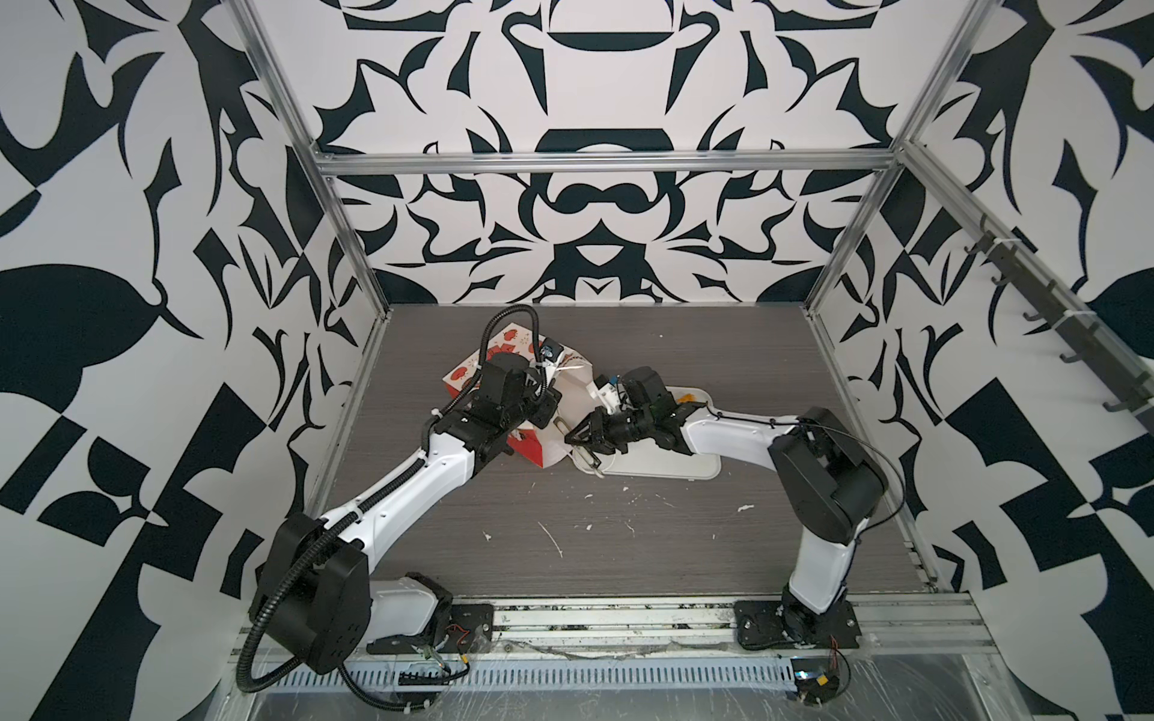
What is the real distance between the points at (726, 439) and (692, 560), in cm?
33.1
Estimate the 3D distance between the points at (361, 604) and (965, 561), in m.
0.95
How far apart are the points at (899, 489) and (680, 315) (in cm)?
63.2
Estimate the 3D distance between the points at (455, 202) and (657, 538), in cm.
83.3
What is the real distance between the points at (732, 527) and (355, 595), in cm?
67.0
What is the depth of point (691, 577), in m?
0.81
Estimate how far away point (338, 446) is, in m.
1.03
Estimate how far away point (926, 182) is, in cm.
84.9
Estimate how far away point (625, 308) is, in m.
1.26
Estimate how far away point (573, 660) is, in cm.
72.4
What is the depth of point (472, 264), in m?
1.18
